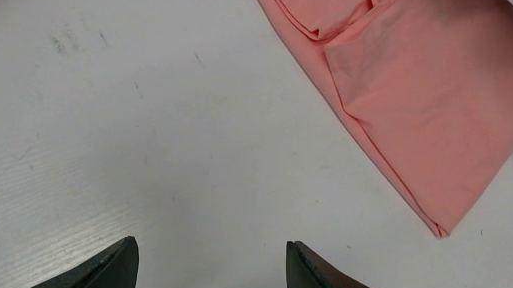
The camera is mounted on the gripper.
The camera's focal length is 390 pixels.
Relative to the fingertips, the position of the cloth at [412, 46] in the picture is higher.
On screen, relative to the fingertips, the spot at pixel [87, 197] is higher.
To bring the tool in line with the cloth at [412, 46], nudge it right.
